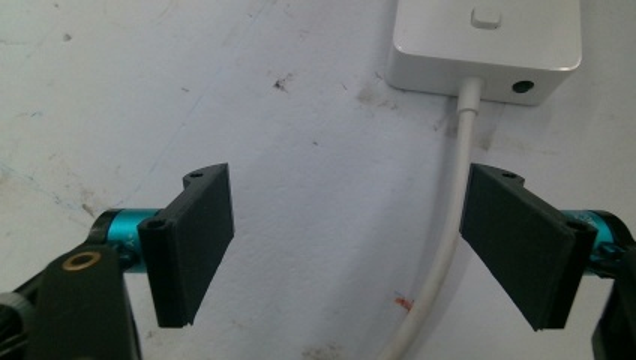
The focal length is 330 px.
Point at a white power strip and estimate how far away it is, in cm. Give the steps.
Pixel: (506, 41)
Edge pixels: (390, 52), (581, 52)
Size in the image = 581 - 390 = 191 px
True size ≈ 8.6 cm
Distance = focal length · true size / size in the image = 330 · 8.6 / 191 = 14.9 cm
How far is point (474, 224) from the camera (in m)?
0.102
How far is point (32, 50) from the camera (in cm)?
21.9
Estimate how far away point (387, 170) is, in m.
0.170
